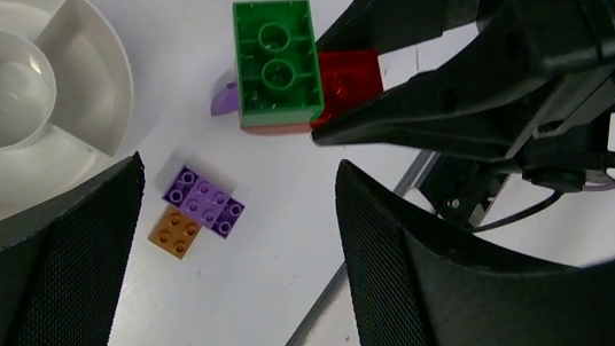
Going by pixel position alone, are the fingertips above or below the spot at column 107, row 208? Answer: above
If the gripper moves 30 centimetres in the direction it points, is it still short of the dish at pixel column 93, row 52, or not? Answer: no
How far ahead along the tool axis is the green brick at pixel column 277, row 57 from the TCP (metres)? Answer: 0.051
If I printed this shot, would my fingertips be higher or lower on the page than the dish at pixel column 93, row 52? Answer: lower
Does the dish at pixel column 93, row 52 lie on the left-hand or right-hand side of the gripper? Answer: left
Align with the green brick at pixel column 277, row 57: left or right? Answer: right
